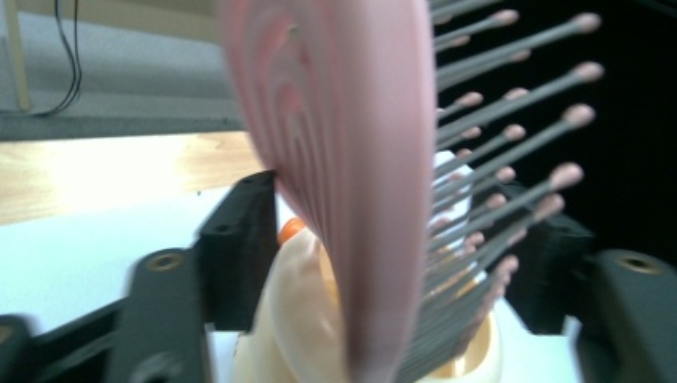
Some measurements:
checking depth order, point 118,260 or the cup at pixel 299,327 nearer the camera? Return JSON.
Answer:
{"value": "cup at pixel 299,327"}
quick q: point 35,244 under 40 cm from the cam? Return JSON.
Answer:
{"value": true}
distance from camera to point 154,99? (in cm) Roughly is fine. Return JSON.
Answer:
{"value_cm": 152}
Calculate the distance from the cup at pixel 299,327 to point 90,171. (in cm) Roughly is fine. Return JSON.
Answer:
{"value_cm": 24}
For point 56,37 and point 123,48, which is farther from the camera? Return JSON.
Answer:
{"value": "point 123,48"}
